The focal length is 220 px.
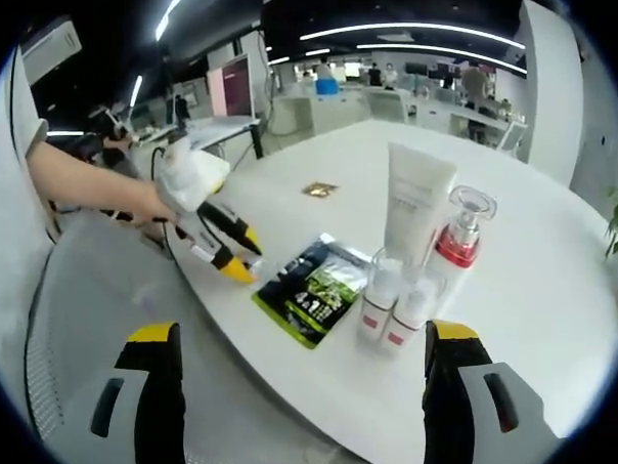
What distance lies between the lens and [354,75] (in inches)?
153.05

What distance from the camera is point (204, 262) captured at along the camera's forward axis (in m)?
0.344

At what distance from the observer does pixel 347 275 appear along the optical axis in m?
0.290

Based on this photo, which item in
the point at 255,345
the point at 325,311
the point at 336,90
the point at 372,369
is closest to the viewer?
the point at 372,369

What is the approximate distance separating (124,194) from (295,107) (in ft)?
11.794

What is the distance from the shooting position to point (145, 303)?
27.5 cm

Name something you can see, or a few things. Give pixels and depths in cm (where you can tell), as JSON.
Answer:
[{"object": "dark green pouch", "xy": [321, 285], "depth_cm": 28.2}, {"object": "tall white tube", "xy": [418, 203], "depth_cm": 15.3}, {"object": "grey mesh chair", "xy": [81, 280]}, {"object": "red pump bottle", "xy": [459, 239], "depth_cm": 13.6}, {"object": "gold wrapper", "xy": [319, 190], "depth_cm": 49.0}]

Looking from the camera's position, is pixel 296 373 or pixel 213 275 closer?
pixel 296 373

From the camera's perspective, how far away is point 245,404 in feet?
0.564

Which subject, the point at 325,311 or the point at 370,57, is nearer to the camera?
the point at 325,311

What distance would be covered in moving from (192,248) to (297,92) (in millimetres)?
3572

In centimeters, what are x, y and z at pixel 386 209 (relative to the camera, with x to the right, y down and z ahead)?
(15.1, -4.4, 40.5)

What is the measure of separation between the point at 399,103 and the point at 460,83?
117.30 inches

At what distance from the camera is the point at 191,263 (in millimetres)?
344

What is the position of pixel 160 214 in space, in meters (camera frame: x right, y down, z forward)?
(-0.184, -0.021, 0.223)

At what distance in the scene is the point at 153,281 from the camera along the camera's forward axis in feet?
1.020

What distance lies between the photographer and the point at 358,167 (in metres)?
0.572

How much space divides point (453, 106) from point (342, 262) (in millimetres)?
3382
